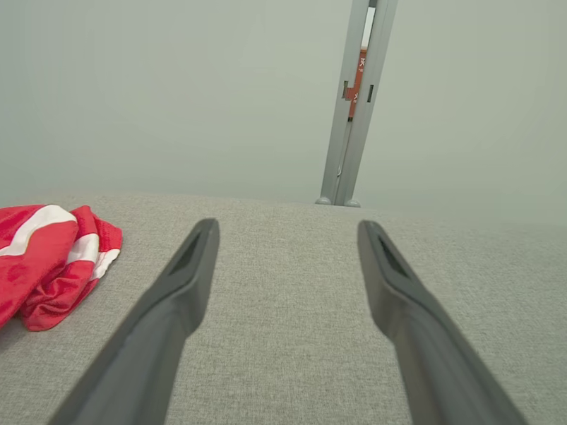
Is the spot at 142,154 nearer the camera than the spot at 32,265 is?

No.

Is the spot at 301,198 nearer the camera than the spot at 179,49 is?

No.

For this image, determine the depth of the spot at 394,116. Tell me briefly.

73.3 cm or so.

